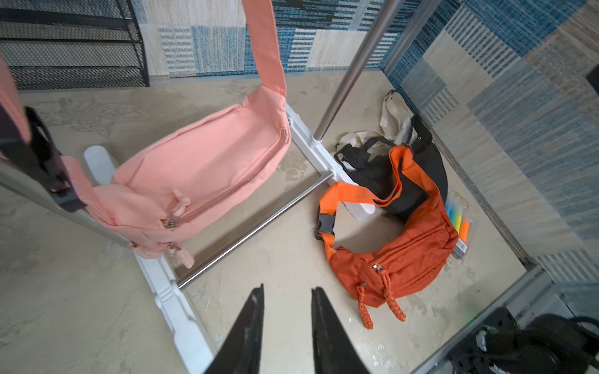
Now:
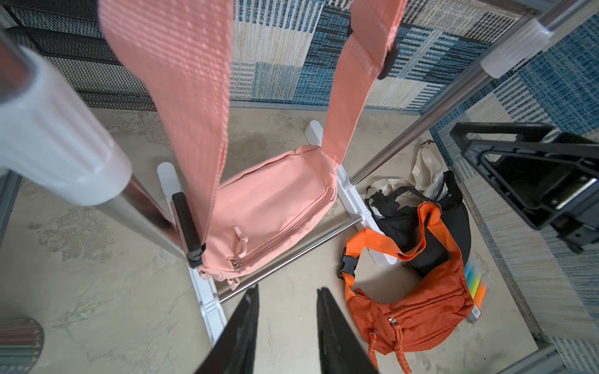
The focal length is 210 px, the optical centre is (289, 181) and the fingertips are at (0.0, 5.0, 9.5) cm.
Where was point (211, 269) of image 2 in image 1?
[126, 228]
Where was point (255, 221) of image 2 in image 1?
[201, 182]
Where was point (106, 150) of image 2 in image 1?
out of view
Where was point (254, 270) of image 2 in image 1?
[200, 231]
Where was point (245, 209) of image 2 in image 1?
[188, 171]
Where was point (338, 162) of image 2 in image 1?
[283, 94]
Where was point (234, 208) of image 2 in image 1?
[172, 172]
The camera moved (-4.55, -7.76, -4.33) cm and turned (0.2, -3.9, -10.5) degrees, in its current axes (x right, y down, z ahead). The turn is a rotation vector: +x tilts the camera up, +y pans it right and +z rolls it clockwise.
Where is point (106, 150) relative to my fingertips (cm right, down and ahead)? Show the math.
Same point in image 1: out of view, so can't triangulate
Estimated depth ≈ 8.3 cm
Right of the camera = (x − centre x) × depth ÷ focal length = (106 − 289) × 8.3 ÷ 210 = -7.2 cm
Down from the camera = (y − centre y) × depth ÷ focal length = (150 − 181) × 8.3 ÷ 210 = -1.2 cm
Offset = (right, down, depth) − fingertips = (-7.2, -1.2, 8.3) − (0.0, 5.0, 9.5) = (-7.2, -6.2, -1.2) cm
Between the fingers? no
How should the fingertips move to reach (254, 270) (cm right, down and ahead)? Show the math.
Same point in image 1: (200, 231)
Lens distortion: small
Without the rotation = (200, 231) rotated by (-0.2, 3.9, 10.5) degrees = (209, 215)
Disparity in y = 215 − 270 = -55 px
Pixels from centre = 215 − 181 = 34 px
Depth = (focal length × move down − pixels from centre × move ahead) ÷ disparity = (210 × (-7.76) − 34 × (-4.33)) ÷ (-55) = (-1629.6 − (-147.22)) ÷ (-55) = -1482.38 ÷ (-55) = 27.0 cm
Right of the camera ≈ -4.6 cm
Down from the camera ≈ 10.6 cm
Offset = (right, down, depth) − fingertips = (-4.6, 10.6, 27.0) − (0.0, 5.0, 9.5) = (-4.6, 5.6, 17.5) cm
Between the fingers? no
